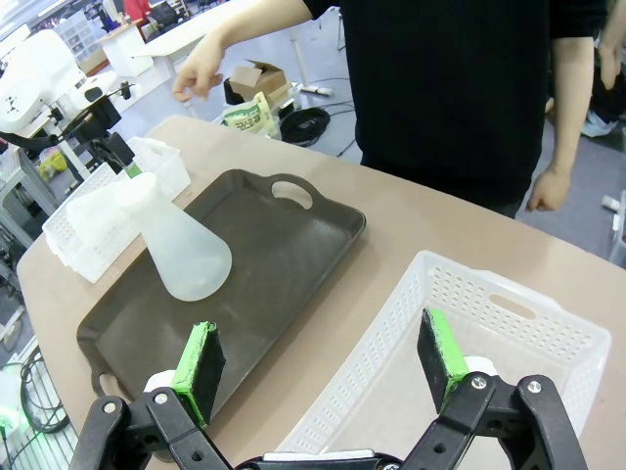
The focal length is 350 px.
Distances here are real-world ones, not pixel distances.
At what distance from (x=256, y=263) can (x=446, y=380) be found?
1.306 ft

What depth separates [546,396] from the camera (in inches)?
2.98

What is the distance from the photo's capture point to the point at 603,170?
142.0 cm

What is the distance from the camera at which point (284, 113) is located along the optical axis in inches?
89.85

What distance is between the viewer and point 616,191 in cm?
132.4

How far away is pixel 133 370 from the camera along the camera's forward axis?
1.362 feet

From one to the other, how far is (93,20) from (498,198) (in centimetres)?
734.7

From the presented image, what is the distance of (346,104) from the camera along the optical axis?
233.0 cm

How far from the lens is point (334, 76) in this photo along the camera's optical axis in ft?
8.66

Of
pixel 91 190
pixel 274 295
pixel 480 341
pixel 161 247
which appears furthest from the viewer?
pixel 91 190

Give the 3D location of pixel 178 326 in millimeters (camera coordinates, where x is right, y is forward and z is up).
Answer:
(-183, 443, -110)

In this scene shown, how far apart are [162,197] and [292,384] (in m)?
0.25

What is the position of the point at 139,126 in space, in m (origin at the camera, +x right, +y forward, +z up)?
(-1.761, 3.128, 1.175)

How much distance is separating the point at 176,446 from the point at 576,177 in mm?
1981

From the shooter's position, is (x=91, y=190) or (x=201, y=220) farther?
(x=91, y=190)

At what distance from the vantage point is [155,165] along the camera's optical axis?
27.66 inches

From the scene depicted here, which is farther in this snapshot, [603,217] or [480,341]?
[603,217]

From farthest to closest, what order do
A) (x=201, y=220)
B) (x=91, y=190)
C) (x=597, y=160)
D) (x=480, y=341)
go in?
(x=597, y=160)
(x=91, y=190)
(x=201, y=220)
(x=480, y=341)

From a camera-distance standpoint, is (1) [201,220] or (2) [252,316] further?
(1) [201,220]

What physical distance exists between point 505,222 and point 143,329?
51.7 centimetres

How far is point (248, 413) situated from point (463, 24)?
20.54 inches

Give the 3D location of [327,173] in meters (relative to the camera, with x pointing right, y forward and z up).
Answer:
(0.020, 0.561, 0.112)

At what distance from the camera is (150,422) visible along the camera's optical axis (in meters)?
0.08
